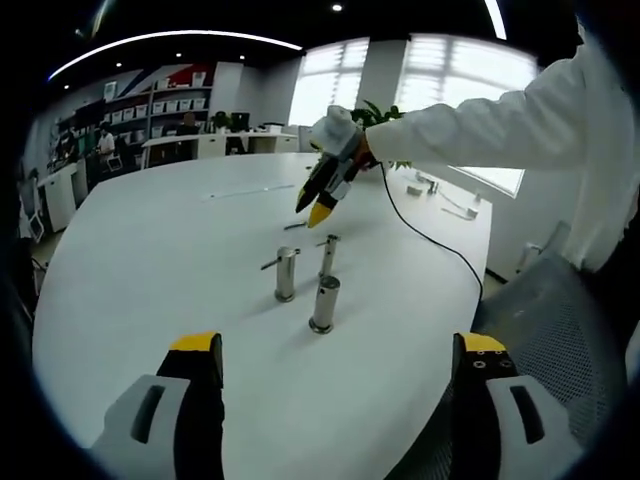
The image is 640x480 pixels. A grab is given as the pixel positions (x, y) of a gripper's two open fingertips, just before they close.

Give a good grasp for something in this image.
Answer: [[260, 271], [305, 282]]

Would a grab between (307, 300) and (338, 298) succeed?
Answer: Yes

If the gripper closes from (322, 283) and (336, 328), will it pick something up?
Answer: Yes

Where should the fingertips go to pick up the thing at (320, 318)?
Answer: [[295, 316], [345, 290]]

